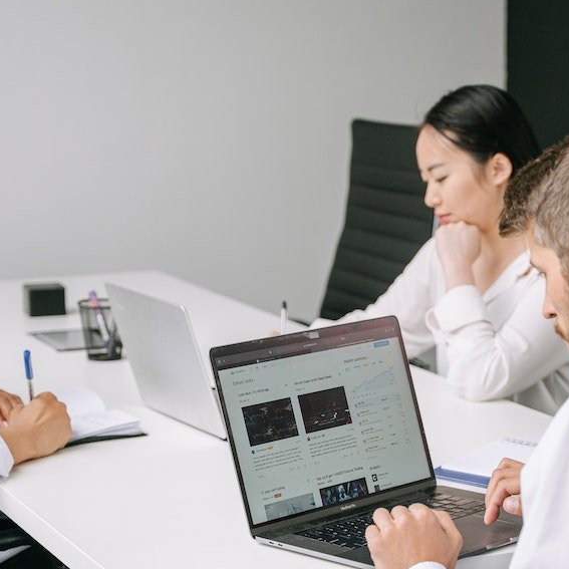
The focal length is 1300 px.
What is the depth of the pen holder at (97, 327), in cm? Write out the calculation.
Edge pixels: (92, 293), (104, 361)
True span ≈ 14.9 cm
Span in the image = √((104 - 92)² + (361 - 293)²) = 69 px
Depth = focal length · true span / span in the image = 1300 · 14.9 / 69 = 280.7 cm
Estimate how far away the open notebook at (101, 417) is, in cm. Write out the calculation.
Edge pixels: (71, 432), (145, 432)
True span ≈ 12.1 cm
Span in the image = 145 - 71 = 74 px
Depth = focal length · true span / span in the image = 1300 · 12.1 / 74 = 212.6 cm
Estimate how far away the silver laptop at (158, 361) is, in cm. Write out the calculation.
Edge pixels: (107, 284), (224, 438)
True span ≈ 32.4 cm
Span in the image = √((224 - 107)² + (438 - 284)²) = 193 px
Depth = focal length · true span / span in the image = 1300 · 32.4 / 193 = 218.2 cm
